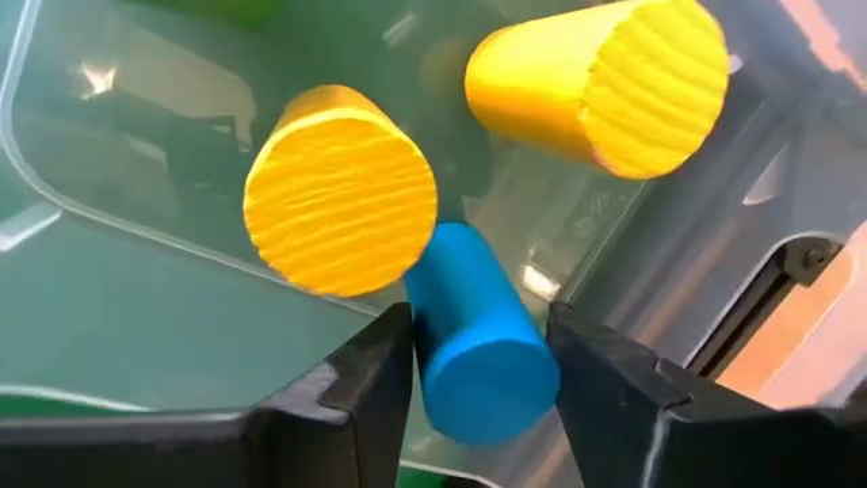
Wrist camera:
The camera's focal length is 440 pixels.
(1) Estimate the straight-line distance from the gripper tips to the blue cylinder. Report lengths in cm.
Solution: 2.5cm from the fingertips.
